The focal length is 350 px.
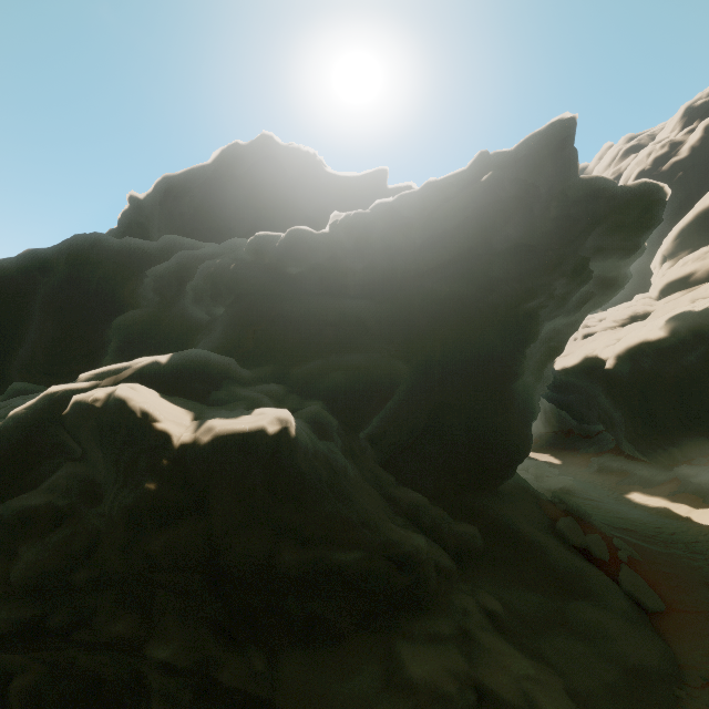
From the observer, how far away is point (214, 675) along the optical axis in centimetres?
590

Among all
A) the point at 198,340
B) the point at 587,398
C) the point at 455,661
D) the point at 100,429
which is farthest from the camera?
the point at 587,398

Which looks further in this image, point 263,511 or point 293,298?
point 293,298

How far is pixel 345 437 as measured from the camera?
11.2 m

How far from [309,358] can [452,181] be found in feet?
37.8

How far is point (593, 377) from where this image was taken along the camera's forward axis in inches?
1179

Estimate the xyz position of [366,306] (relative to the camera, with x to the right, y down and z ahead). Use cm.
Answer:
(56, -230, 1695)

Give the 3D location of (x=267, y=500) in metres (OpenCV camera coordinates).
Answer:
(-1.69, 2.83, 6.88)

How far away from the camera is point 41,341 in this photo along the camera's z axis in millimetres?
23250

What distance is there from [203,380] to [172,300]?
12.7 m

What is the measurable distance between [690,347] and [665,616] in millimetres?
17855

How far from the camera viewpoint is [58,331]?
22781mm

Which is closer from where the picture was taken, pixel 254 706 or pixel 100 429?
pixel 254 706

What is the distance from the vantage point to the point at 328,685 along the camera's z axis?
6574 millimetres

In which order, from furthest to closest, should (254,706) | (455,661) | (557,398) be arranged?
(557,398) → (455,661) → (254,706)

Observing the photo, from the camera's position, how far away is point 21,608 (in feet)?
19.9

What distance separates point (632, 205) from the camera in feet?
47.0

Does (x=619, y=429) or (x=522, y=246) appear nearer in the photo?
(x=522, y=246)

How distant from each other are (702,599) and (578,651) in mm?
6009

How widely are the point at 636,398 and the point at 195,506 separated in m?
30.4

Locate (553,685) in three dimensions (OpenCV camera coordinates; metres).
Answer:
(3.89, 6.48, 6.94)

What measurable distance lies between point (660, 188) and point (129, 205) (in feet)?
192

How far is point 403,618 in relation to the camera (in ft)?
26.7
